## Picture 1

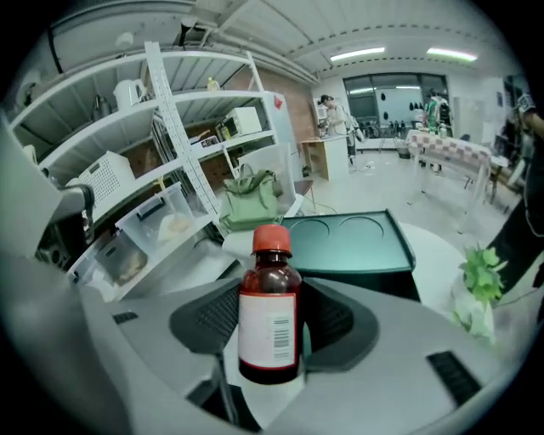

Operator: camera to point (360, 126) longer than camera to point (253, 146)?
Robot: yes
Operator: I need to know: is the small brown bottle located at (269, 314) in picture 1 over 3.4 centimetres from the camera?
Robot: yes
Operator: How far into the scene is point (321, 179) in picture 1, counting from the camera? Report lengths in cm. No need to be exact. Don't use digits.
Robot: two hundred thirty-one centimetres
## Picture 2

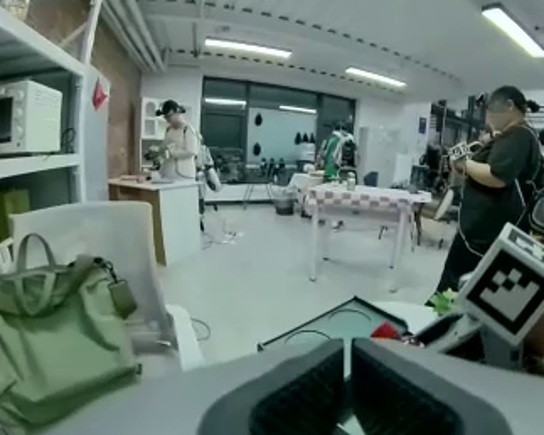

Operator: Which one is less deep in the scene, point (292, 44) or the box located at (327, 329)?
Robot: the box located at (327, 329)
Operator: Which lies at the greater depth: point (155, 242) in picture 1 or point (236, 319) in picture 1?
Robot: point (155, 242) in picture 1
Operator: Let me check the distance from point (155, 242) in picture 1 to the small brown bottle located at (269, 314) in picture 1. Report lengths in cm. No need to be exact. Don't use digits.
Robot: eighty-seven centimetres
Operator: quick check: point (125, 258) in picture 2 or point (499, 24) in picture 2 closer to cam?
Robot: point (125, 258) in picture 2
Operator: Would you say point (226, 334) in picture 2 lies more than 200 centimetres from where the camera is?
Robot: no
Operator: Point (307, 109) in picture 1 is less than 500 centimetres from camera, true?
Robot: yes
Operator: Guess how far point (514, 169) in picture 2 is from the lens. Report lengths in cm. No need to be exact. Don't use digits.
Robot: seventy centimetres
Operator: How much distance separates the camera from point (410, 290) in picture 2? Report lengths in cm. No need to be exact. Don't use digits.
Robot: one hundred eighty-four centimetres
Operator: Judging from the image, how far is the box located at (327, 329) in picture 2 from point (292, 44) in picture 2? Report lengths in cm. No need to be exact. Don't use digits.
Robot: four hundred ten centimetres
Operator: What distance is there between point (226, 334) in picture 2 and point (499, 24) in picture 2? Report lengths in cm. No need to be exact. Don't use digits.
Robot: three hundred twenty-seven centimetres
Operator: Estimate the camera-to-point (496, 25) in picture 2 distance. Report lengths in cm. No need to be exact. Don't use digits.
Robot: one hundred seventy centimetres
